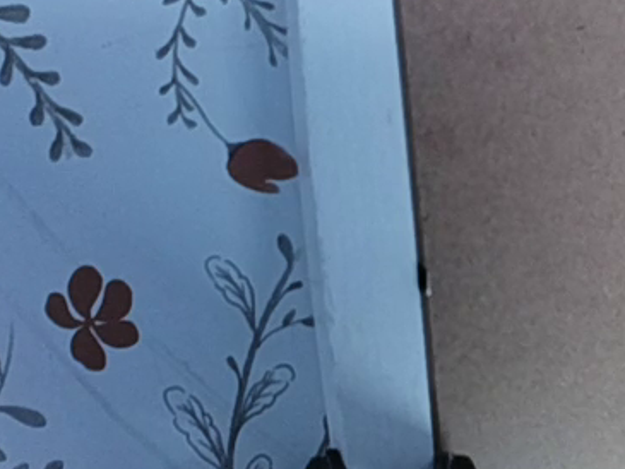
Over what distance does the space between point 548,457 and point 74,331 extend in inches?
3.57

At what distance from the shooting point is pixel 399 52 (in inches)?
3.66

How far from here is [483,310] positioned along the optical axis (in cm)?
9.8

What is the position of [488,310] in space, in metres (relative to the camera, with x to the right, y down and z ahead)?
(0.030, 0.014, 0.098)

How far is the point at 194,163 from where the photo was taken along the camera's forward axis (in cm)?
9.7

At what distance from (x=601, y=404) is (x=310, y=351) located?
2.31 inches

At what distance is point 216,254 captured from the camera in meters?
0.10

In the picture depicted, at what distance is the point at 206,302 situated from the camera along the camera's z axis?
99 mm

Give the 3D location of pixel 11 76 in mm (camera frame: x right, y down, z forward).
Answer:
(-53, -26, 90)

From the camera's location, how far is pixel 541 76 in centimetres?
9.6

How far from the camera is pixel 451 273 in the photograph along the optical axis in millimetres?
97

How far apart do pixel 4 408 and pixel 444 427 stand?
0.08 meters

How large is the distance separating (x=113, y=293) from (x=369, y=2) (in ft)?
0.21

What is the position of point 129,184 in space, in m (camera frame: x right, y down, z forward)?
(-0.031, -0.008, 0.095)

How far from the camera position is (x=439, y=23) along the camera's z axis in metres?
0.09

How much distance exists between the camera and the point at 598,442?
0.10m

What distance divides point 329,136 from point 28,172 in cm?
5.2

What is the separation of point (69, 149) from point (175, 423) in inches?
2.00
